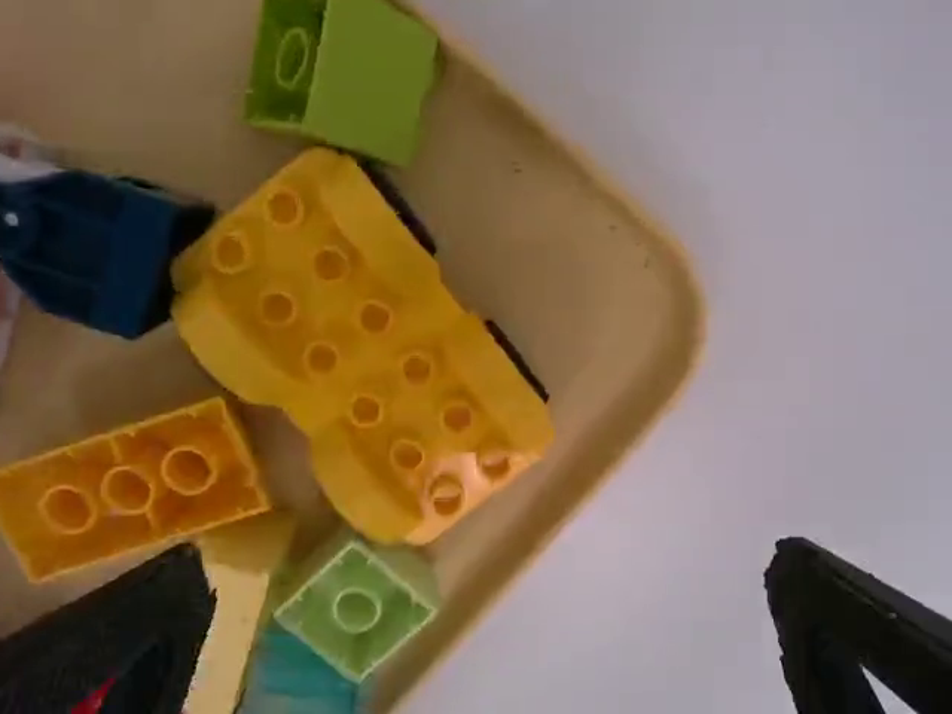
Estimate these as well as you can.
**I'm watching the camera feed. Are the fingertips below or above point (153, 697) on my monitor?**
above

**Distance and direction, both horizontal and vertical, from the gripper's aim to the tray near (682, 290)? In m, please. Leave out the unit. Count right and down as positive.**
(0.054, -0.019)

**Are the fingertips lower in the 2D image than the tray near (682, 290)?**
yes

